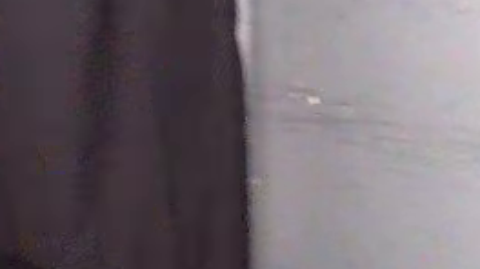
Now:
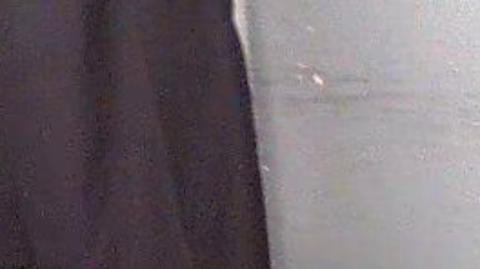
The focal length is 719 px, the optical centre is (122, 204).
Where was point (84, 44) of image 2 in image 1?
[88, 44]
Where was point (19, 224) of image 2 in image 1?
[8, 214]
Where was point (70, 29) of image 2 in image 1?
[75, 29]
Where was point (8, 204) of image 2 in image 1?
out of view
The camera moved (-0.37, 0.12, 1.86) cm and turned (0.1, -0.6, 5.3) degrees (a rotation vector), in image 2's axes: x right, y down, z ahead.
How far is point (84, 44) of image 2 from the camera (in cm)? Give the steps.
In image 1: (88, 44)
Lens distortion: small
Without the rotation = (88, 44) rotated by (-0.1, 0.6, -5.3) degrees = (81, 49)
Shift in y = 49 - 44 = 5 px, too small to triangulate
Depth by eye: about 86.4 cm
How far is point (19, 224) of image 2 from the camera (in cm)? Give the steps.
In image 1: (8, 214)
Lens distortion: small
Without the rotation = (8, 214) rotated by (-0.1, 0.6, -5.3) degrees = (17, 225)
Shift in x = 17 - 19 = -2 px, too small to triangulate
Depth by eye: about 91.0 cm
